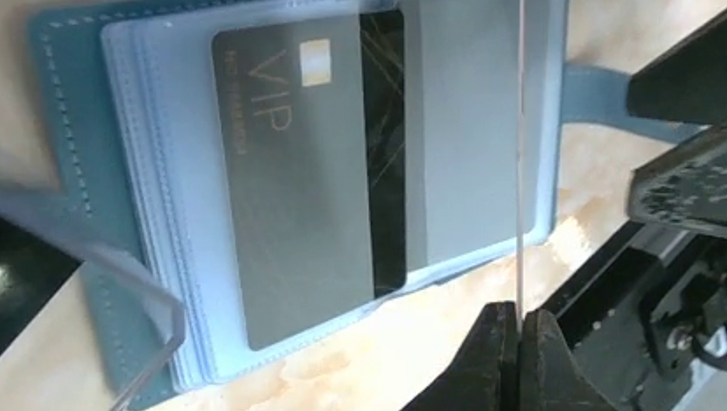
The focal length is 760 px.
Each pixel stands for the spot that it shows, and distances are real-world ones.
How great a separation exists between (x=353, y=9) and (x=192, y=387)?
0.350ft

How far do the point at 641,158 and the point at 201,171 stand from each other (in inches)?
7.94

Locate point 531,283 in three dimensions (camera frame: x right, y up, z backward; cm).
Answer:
(6.7, -3.1, -29.8)

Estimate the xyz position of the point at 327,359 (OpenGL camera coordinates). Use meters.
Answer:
(-0.011, -0.049, -0.248)

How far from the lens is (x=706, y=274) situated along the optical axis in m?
0.36

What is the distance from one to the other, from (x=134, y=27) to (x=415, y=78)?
7.5 centimetres

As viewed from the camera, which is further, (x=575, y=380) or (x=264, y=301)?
(x=264, y=301)

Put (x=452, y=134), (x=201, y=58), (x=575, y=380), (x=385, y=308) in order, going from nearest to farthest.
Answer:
1. (x=575, y=380)
2. (x=201, y=58)
3. (x=452, y=134)
4. (x=385, y=308)

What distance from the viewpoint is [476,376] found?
103mm

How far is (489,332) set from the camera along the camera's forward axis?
4.85 inches

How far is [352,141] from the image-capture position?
0.21 metres

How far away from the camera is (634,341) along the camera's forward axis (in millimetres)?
360

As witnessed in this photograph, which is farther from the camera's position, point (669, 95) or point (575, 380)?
point (669, 95)

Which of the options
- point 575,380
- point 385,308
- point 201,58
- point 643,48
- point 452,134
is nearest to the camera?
point 575,380

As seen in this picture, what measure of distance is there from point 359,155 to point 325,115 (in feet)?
0.05

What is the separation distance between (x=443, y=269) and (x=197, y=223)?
0.288 feet

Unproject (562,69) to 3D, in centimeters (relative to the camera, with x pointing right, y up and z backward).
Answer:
(6.7, 4.6, -24.9)

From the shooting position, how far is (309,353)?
24.3cm

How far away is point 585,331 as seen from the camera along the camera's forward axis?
0.33 m

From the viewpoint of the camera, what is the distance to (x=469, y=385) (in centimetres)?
9.9

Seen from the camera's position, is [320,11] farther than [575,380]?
Yes

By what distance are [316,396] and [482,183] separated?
3.42 inches

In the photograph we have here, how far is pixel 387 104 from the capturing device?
21.1cm
